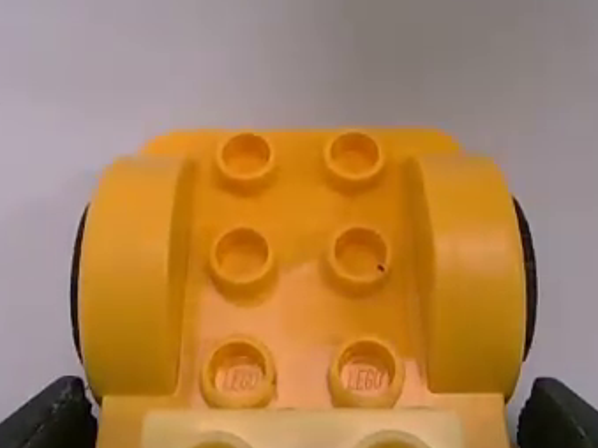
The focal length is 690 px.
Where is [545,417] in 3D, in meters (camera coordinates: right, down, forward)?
(0.031, 0.024, 0.087)

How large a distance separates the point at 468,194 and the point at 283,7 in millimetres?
77

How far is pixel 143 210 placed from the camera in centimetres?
8.8

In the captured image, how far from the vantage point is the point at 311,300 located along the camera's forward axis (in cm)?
9.3

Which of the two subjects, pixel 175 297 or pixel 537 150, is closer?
pixel 175 297

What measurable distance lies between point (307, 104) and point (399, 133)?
32mm

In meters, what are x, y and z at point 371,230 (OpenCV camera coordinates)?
(0.010, 0.001, 0.094)

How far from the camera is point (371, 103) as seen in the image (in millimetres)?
135

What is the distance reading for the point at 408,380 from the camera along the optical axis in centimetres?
8.8

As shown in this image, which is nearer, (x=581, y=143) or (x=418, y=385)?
(x=418, y=385)

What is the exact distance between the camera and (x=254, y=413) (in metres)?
0.072

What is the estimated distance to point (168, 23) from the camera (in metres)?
0.145

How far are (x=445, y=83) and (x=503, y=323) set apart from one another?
0.066 metres

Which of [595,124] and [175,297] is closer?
[175,297]

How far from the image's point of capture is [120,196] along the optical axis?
8.9 centimetres

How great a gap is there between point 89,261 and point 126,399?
0.018m

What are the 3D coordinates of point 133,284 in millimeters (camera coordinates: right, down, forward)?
(-20, 7, 85)

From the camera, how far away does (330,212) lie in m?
0.099

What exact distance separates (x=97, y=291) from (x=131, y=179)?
0.016 meters

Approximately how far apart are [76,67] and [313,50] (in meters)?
0.049

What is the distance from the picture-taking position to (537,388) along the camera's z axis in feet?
0.298
